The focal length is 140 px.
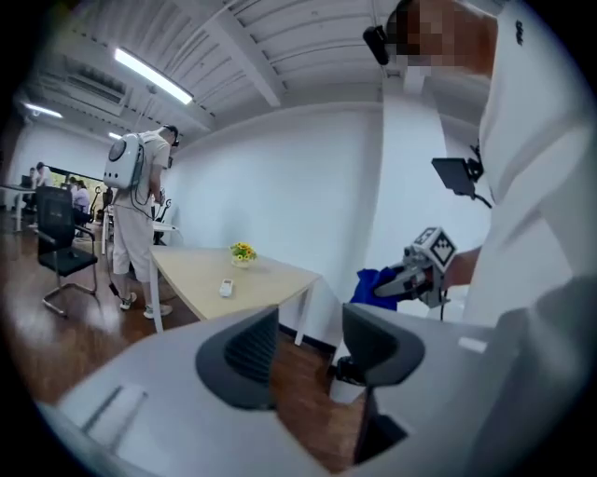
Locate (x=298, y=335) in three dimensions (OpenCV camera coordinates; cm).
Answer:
(-2.8, 89.2, 110.8)

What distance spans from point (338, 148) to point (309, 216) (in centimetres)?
71.4

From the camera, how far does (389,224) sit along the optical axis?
74.0 centimetres

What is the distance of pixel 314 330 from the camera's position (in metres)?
1.138

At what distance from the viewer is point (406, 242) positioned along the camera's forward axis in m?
0.700

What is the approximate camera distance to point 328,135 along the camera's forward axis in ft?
4.025

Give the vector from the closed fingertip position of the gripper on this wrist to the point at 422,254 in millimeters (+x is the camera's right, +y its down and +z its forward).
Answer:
(237, -16, 126)

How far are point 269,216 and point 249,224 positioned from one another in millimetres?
274

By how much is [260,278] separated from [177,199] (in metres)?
3.000

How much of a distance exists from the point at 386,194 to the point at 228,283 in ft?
3.202

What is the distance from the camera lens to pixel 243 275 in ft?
2.476

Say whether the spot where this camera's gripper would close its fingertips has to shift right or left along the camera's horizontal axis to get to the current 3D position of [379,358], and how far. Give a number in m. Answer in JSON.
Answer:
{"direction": "right", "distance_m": 0.032}

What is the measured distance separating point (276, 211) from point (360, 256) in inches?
34.95

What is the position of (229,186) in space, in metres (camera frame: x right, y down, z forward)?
(-0.953, -0.661, 1.686)

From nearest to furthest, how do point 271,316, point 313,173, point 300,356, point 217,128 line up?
point 271,316, point 300,356, point 313,173, point 217,128

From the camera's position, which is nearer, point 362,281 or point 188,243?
point 362,281

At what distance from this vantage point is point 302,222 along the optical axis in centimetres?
126.4

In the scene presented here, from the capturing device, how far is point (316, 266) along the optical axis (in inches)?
46.70

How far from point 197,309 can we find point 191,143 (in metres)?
3.766

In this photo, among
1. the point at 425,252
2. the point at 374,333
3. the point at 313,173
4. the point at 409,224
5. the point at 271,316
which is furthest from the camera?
the point at 313,173

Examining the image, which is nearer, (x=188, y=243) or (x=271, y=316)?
(x=271, y=316)

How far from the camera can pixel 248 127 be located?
1683mm

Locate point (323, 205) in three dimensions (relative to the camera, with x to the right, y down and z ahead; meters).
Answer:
(0.184, -0.273, 1.204)

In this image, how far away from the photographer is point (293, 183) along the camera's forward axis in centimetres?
133.4

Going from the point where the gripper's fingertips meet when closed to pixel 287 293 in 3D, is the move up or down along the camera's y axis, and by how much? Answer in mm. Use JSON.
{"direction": "down", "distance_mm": 226}

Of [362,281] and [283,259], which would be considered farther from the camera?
[283,259]

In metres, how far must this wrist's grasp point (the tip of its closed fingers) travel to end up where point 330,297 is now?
1.131
